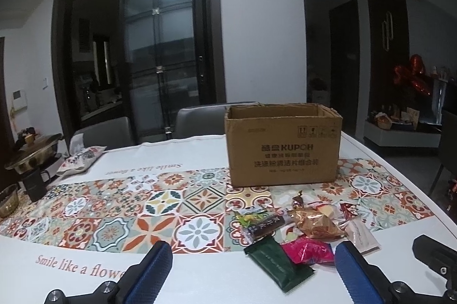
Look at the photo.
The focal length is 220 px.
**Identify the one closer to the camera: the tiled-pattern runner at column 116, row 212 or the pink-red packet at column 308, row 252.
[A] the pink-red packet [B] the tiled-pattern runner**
A

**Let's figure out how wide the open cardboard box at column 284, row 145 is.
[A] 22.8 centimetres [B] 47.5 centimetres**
A

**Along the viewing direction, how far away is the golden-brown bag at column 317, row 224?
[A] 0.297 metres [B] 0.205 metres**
A

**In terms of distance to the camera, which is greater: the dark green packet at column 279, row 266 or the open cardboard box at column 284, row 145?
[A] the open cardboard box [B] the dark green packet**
A

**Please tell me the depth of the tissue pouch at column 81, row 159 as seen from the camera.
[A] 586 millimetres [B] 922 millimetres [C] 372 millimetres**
A

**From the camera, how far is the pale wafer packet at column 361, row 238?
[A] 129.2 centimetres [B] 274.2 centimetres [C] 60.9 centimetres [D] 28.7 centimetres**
D

